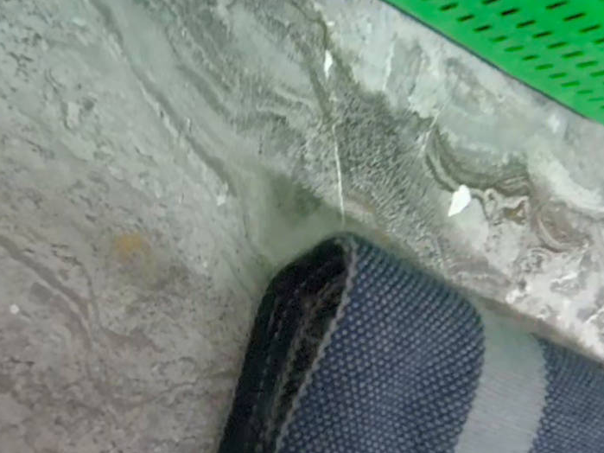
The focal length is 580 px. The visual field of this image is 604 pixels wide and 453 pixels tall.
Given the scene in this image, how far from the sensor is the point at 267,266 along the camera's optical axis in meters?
0.15

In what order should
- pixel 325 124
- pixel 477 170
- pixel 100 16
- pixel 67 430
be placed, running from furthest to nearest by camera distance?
pixel 477 170, pixel 325 124, pixel 100 16, pixel 67 430

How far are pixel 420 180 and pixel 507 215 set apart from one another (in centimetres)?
4.1

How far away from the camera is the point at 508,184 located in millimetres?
213

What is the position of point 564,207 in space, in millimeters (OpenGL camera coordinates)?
(97, 5, -228)

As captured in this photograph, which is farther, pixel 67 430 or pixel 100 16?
pixel 100 16

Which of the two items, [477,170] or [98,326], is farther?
[477,170]

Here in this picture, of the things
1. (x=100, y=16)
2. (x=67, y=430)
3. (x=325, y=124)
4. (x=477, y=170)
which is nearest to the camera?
(x=67, y=430)

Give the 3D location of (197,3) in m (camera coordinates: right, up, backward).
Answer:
(-0.028, 0.052, -0.155)

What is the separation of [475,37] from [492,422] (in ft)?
0.36

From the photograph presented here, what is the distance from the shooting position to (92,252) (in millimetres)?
129

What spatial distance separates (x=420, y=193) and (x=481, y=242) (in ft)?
0.10

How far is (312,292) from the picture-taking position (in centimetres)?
14.3

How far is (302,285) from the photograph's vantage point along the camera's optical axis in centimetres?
14.6

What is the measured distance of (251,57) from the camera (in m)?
0.16

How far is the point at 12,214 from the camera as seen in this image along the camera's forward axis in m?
0.12

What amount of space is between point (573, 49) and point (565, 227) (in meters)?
0.07

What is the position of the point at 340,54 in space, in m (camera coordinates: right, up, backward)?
(0.010, 0.046, -0.179)

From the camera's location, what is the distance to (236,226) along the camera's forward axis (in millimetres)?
150

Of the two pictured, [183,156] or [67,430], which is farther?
[183,156]

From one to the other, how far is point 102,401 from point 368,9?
13.3 cm

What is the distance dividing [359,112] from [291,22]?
0.100 feet

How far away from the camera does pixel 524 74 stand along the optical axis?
0.21 meters
